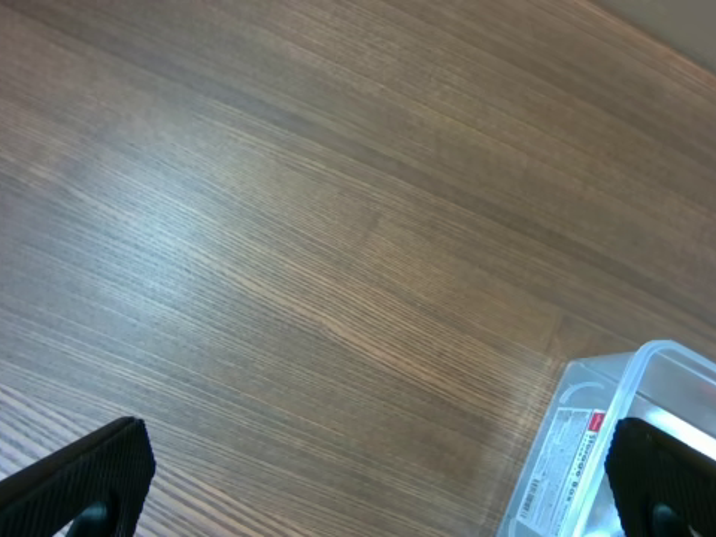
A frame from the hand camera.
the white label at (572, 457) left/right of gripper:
Right
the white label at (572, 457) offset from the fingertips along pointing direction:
5.6 inches
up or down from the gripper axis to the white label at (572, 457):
Down
